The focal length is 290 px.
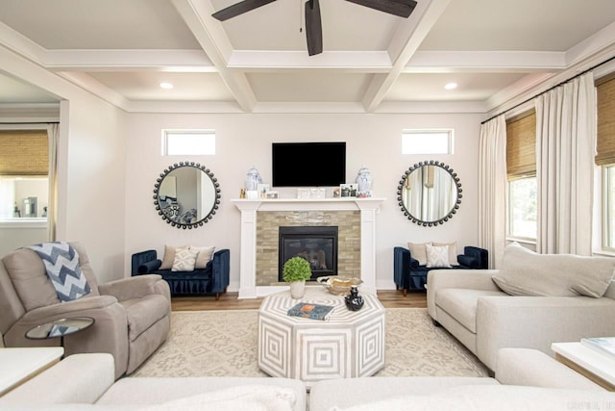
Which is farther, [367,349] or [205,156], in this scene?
[205,156]

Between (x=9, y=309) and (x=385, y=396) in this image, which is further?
(x=9, y=309)

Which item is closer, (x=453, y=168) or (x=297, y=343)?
(x=297, y=343)

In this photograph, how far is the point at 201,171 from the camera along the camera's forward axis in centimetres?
453

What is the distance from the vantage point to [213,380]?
1231mm

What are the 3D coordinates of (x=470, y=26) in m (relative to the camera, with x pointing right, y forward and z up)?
(1.44, 2.58, 1.58)

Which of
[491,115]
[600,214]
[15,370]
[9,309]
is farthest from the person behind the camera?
[491,115]

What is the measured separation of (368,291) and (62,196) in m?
4.05

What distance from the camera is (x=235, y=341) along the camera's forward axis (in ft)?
9.05

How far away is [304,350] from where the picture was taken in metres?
1.96

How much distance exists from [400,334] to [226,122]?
377 cm

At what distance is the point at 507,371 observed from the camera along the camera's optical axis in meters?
1.17

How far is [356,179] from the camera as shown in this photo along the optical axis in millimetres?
4555

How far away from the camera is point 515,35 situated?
8.96 ft

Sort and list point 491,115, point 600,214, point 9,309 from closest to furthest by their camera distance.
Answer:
point 9,309 < point 600,214 < point 491,115

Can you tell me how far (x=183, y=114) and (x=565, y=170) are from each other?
4.98 metres

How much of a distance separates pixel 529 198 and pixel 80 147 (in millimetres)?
5759

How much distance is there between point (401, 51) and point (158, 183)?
12.6 ft

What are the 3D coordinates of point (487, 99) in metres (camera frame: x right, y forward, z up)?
(2.71, 4.40, 1.59)

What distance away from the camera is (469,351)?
2.54 meters

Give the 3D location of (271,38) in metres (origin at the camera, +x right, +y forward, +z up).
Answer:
(-0.34, 2.75, 1.56)

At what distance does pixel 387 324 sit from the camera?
3094 millimetres

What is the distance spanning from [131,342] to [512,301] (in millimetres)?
2763
